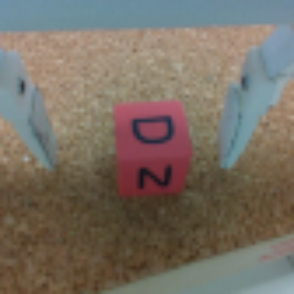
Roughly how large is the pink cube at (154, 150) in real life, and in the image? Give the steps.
Actual size ≈ 4.5 cm
Endpoints: (154, 103), (154, 194)
Apparent size = 194 - 103 = 91 px
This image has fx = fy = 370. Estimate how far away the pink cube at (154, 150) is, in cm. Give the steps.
Depth = focal length × actual size / apparent size = 370 × 4.5 / 91 = 18.3 cm
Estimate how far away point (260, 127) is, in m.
0.221
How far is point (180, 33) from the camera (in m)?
0.267
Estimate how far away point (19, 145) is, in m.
0.204
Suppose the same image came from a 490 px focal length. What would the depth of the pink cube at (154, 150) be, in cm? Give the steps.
Depth = focal length × actual size / apparent size = 490 × 4.5 / 91 = 24.2 cm
